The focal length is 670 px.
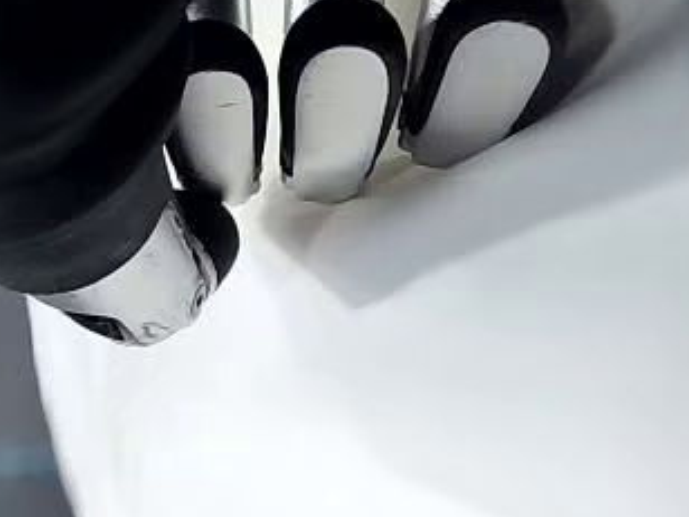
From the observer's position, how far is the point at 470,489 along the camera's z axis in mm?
123

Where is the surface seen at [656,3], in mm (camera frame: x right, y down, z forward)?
(43, -36, 104)

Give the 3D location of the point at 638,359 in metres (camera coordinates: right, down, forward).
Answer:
(0.043, 0.015, 0.108)

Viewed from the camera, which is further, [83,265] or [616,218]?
[616,218]

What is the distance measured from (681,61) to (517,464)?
0.066 m

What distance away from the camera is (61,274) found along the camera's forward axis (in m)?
0.079

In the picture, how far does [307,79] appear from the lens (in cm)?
10.2

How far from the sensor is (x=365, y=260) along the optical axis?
137mm

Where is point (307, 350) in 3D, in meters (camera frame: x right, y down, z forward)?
(-0.008, 0.021, 0.152)

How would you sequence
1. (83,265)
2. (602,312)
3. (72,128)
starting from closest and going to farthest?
(72,128), (83,265), (602,312)

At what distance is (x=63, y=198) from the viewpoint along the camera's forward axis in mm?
63

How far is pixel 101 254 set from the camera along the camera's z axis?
0.269 feet

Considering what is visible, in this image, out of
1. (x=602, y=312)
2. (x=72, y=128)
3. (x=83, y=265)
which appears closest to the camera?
(x=72, y=128)

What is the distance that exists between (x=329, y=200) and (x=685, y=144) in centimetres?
5.8

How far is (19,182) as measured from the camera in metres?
0.059

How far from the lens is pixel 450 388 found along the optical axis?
0.126 metres

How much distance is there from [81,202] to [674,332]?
0.283 feet

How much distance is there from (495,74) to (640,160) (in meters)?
0.029

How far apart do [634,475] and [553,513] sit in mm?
15

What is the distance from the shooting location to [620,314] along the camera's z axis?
112 millimetres

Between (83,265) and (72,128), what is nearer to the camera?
(72,128)

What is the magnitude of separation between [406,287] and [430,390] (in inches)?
0.78

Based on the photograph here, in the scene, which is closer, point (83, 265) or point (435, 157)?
point (83, 265)
